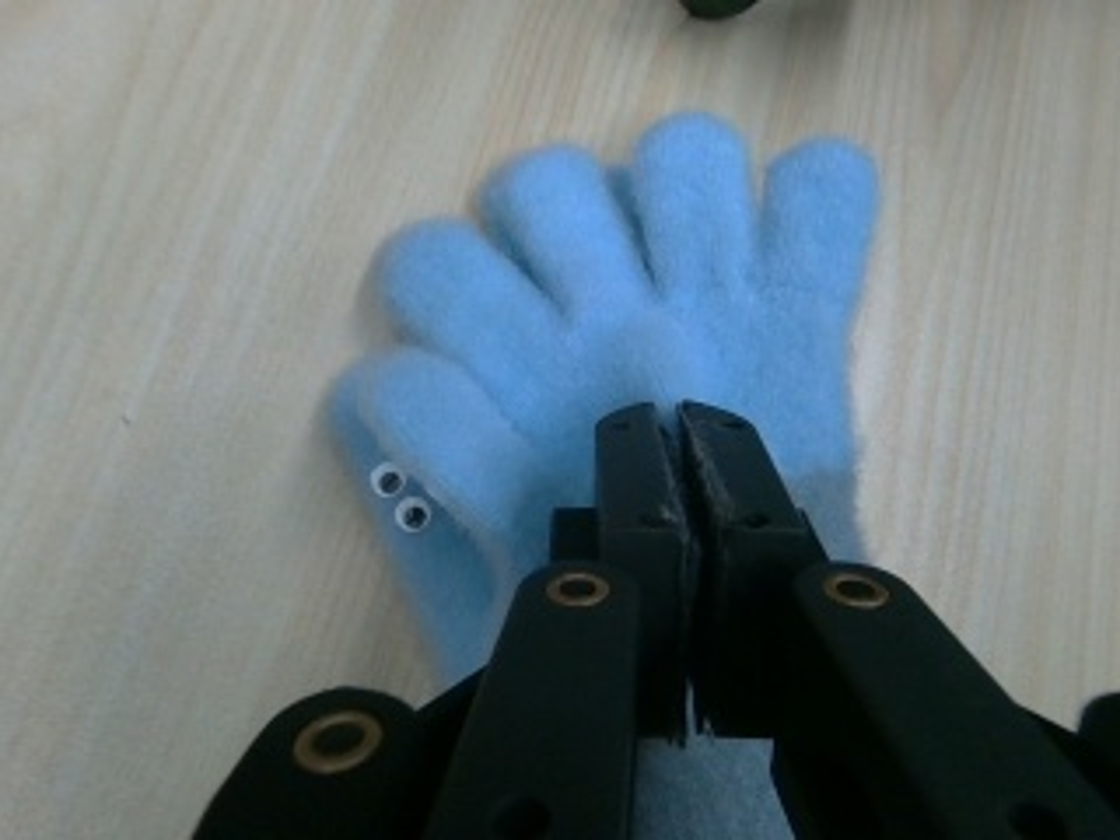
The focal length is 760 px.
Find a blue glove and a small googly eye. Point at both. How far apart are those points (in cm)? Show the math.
Blue glove: pixel (645, 288), depth ≈ 13.3 cm
Small googly eye: pixel (414, 512), depth ≈ 11.1 cm
Difference across the image ≈ 5.1 cm
Depth difference = 13.3 - 11.1 = 2.2 cm
Straight-line distance = √(difference across the image² + depth difference²) = √(5.1² + 2.2²) = 5.6 cm
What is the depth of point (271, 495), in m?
0.124
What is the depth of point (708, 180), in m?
0.143
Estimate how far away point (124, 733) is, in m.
0.111
